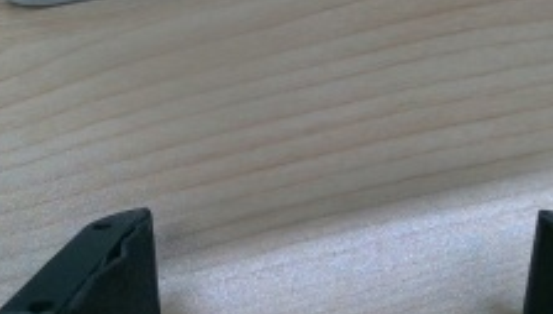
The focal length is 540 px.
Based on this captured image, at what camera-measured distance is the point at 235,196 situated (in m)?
0.118

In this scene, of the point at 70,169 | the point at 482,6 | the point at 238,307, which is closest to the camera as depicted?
the point at 238,307

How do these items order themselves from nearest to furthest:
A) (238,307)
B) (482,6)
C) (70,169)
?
1. (238,307)
2. (70,169)
3. (482,6)

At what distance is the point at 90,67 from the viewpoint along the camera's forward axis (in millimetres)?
142

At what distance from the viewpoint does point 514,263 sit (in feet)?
0.354

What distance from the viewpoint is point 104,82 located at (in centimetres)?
13.9

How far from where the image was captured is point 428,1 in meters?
0.154

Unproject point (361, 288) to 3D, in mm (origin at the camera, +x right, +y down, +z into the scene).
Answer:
(17, 26, 106)

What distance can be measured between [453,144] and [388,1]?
51 mm

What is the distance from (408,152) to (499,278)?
3.5 cm

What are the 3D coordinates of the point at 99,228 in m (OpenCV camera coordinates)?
(-0.028, 0.011, 0.084)

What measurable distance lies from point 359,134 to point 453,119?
2.3 cm

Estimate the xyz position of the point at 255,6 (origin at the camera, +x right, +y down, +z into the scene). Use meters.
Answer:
(-0.006, -0.041, 0.154)

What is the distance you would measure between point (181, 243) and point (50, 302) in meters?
0.049

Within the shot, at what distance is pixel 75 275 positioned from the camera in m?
0.069

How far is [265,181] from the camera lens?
0.121m

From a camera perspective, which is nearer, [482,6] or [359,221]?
[359,221]

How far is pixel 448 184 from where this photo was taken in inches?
4.69

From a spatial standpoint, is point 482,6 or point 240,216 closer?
point 240,216

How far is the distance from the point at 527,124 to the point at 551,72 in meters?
0.019

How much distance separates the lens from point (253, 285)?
10.6 cm

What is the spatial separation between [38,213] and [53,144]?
1.9 cm

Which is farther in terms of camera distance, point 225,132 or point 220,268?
point 225,132
